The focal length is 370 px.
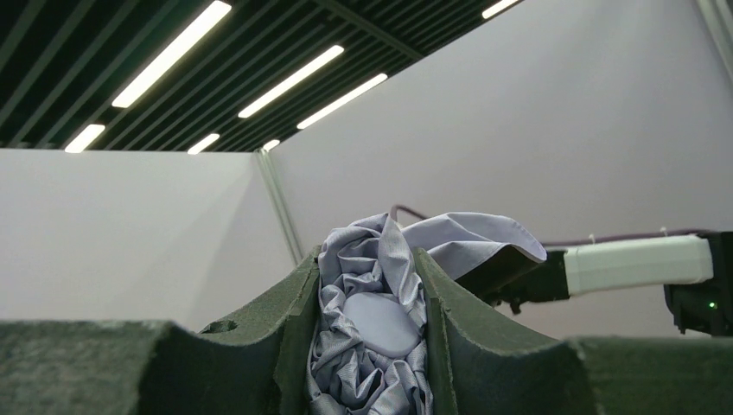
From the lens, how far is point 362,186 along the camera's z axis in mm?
944

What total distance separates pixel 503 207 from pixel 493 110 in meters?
0.206

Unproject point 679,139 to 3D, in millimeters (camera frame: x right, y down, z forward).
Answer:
(545, -127, 656)

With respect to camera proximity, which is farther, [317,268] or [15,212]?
[15,212]

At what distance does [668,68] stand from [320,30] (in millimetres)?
2147

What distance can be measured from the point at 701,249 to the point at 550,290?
0.627 feet

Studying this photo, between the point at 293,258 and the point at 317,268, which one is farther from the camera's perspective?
the point at 293,258

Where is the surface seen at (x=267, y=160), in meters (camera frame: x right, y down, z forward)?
(-0.301, -0.145, 1.065)

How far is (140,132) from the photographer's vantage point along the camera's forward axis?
291.7 centimetres

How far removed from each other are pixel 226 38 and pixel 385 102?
1.684 meters

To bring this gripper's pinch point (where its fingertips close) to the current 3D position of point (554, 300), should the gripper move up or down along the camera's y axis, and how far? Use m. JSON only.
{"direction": "down", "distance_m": 0.081}

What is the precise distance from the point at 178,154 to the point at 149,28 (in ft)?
4.650

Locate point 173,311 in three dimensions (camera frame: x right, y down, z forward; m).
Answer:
(-0.402, 0.202, 0.746)

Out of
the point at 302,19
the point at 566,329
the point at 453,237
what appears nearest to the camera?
the point at 453,237

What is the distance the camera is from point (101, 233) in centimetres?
68.4

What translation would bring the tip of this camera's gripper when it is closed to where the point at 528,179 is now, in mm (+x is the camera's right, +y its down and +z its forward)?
(323, -83, 621)

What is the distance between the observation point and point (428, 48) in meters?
3.191

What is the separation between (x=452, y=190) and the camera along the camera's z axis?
84.4 cm

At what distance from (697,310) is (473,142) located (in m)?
0.487

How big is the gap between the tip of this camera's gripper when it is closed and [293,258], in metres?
0.952

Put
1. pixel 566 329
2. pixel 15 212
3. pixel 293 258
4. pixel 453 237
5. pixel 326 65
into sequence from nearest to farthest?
pixel 453 237, pixel 15 212, pixel 566 329, pixel 293 258, pixel 326 65

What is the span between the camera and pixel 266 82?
282.7cm

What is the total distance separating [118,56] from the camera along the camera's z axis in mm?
1979

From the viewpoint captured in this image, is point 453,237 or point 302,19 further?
point 302,19

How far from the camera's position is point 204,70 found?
2389mm

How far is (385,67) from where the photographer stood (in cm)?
327.5

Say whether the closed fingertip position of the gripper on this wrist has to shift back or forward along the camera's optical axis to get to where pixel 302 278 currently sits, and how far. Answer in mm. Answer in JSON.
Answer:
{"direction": "back", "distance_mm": 42}
